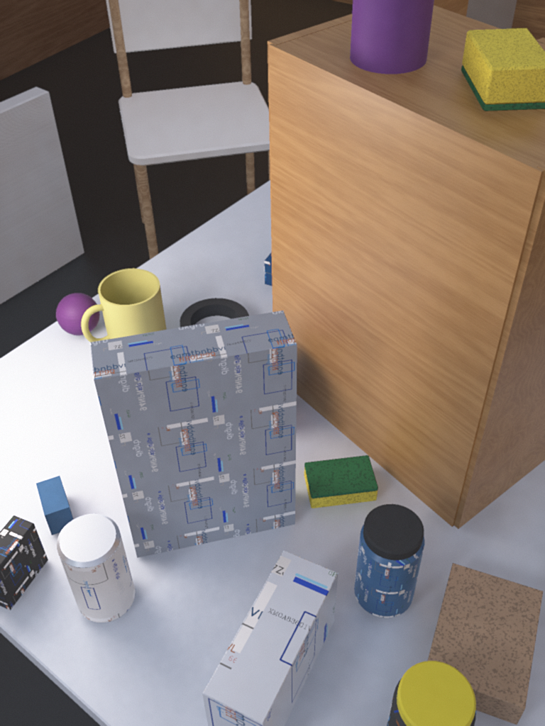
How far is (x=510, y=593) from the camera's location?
842 millimetres

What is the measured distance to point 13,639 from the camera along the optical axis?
85.7cm

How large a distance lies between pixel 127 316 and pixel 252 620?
1.704 ft

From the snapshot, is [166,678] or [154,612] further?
[154,612]

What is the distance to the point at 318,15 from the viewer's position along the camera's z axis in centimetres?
416.9

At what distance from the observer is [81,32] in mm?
3935

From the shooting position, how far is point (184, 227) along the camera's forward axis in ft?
8.839

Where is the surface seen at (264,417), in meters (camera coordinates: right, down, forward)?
(-0.009, 0.058, 0.813)

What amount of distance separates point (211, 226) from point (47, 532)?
69.4 cm

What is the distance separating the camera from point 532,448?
96.7 centimetres

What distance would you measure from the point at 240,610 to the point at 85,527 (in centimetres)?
20.3

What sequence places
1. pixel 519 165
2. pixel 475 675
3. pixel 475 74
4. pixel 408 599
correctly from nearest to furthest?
pixel 519 165, pixel 475 74, pixel 475 675, pixel 408 599

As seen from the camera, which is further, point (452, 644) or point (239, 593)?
point (239, 593)

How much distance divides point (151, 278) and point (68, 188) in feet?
4.568

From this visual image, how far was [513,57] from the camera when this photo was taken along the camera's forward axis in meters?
0.684

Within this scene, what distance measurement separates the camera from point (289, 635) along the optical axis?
2.447 ft

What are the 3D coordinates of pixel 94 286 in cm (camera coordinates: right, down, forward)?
(-56.9, -24.5, 246.1)
